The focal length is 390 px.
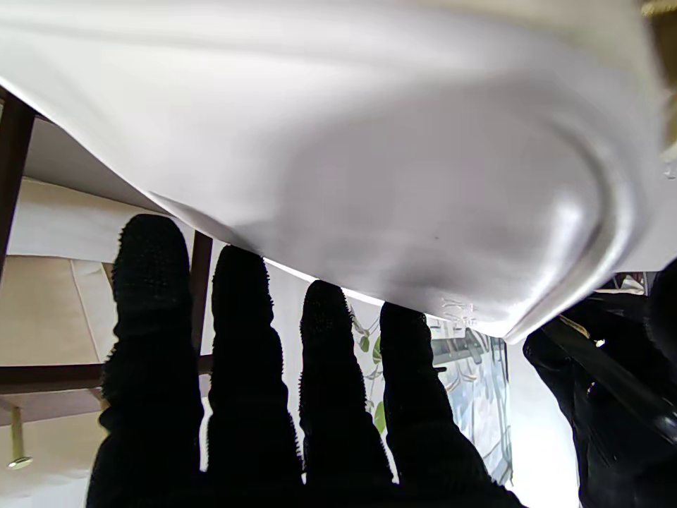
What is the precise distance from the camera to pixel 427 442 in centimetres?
9.6

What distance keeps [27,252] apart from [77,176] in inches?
3.71

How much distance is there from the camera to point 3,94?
19.1cm

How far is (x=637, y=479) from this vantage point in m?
0.146

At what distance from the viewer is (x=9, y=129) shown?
0.632 ft

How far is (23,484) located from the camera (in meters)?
0.326

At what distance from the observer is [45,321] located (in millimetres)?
358

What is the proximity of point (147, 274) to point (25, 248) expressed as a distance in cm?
38.4

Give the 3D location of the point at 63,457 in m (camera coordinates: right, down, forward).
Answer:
(-0.267, 0.197, 0.354)

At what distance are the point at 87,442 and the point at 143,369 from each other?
40.3 centimetres

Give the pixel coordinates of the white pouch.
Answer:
(345, 140)

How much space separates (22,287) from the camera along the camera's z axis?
1.144ft

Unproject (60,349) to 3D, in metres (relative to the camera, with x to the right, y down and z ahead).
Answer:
(-0.275, 0.094, 0.362)

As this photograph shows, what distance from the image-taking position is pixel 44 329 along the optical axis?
0.355m
